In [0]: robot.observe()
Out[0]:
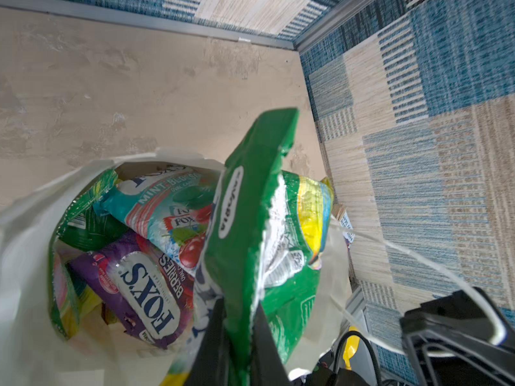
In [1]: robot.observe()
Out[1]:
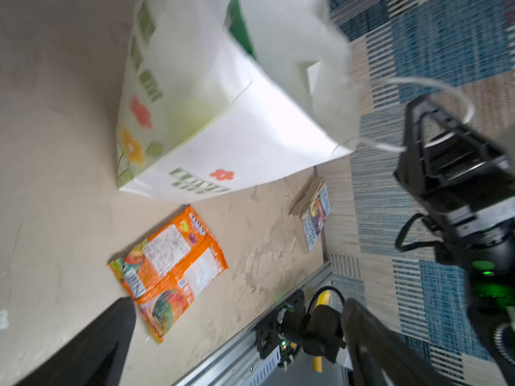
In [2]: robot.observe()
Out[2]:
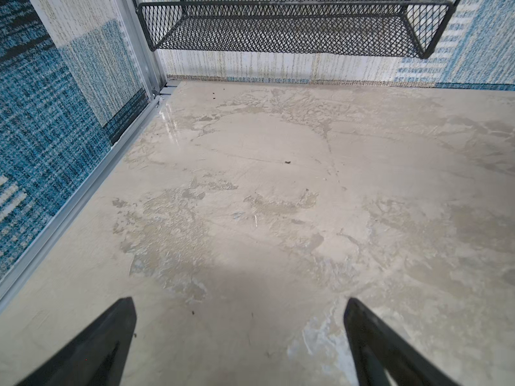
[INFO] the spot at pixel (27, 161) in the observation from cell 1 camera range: 21.7 cm
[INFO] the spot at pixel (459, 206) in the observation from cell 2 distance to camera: 22.0 cm
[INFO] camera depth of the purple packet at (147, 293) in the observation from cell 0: 19.4 cm
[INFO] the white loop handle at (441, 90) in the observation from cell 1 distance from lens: 56.9 cm
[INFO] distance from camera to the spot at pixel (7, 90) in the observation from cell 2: 20.1 cm
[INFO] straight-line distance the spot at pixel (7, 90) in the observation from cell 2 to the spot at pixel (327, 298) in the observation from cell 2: 36.3 cm
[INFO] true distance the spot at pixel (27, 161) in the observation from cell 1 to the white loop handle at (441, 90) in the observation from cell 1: 81.5 cm
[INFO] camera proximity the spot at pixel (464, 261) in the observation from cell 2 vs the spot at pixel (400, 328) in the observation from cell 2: the spot at pixel (400, 328) in the observation from cell 2
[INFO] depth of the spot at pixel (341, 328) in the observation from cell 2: 15.7 cm
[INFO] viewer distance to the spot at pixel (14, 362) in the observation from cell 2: 13.7 cm
